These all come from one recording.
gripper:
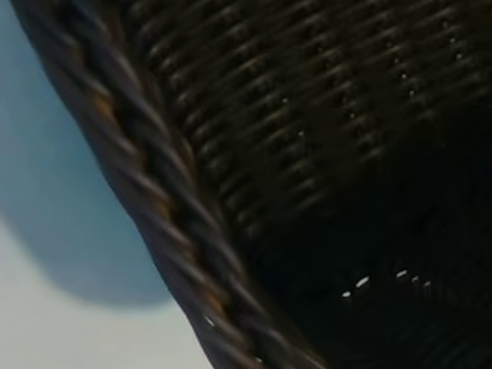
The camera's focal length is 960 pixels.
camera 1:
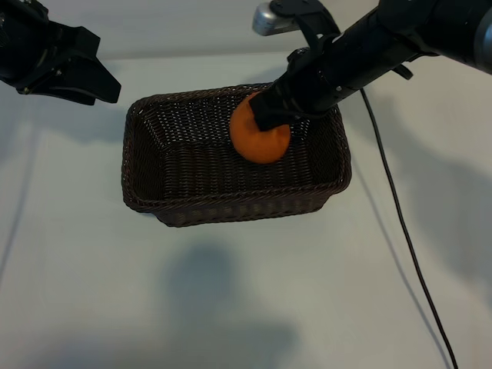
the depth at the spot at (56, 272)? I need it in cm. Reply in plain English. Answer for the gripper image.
About 29.0 centimetres from the camera.
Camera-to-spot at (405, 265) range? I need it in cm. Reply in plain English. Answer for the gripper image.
The spot at (405, 265) sits about 28.6 centimetres away.
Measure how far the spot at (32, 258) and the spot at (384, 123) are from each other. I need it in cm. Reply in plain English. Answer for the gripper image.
Approximately 10.8 centimetres.
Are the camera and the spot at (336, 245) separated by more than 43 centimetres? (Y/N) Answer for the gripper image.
N
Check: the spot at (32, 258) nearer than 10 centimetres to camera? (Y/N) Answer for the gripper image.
N
